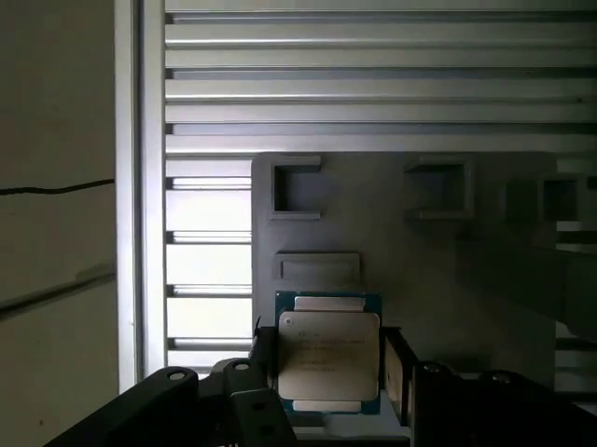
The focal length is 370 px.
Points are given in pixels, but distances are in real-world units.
Q: Distance between pixel (286,236) and pixel (240,371) please
A: 15 cm
Q: Work out how far pixel (537,45) is from the camera's viewpoint.
A: 26 cm
Q: Which object lies further away from the lens, pixel (286,236) or pixel (240,371)?
A: Pixel (286,236)
Q: Give me the range from the camera to pixel (15,58).
A: 108 cm
Q: So how far is pixel (263,54) from pixel (437,134)?
A: 14 cm
Q: Need the farther of pixel (437,134) and pixel (75,70) from the camera.
A: Pixel (75,70)
Q: What distance is pixel (263,54) from the camera at?
A: 27 cm
